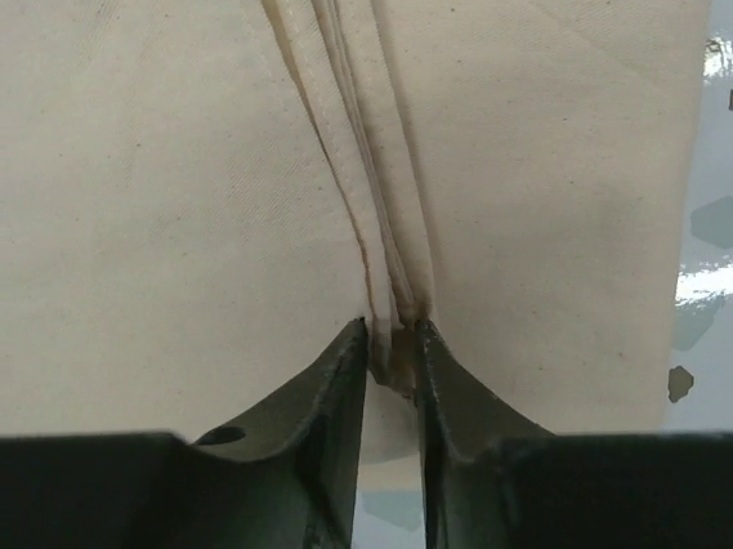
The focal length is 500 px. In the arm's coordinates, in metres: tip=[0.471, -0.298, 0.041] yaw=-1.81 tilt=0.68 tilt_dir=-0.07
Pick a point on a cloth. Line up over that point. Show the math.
Cloth: pixel (278, 135)
Where the gripper would land: (394, 324)
Offset right in the image ~ -0.030 m
Offset up in the image ~ 0.055 m
Image right, in the arm's axes = (cos(yaw), sin(yaw)) = (cos(-1.81), sin(-1.81)) = (-0.237, -0.972)
Image up, in the arm's axes = (-sin(yaw), cos(yaw)) = (0.972, -0.237)
Move = offset right * image right + offset up * image up = -0.030 * (-0.237, -0.972) + 0.055 * (0.972, -0.237) = (0.061, 0.016) m
New position = tip + move = (0.471, -0.298) + (0.061, 0.016) = (0.532, -0.282) m
Length of the move = sqrt(0.061**2 + 0.016**2) = 0.063 m
Already lined up (within 0.02 m)? 0.063 >= 0.02, so no
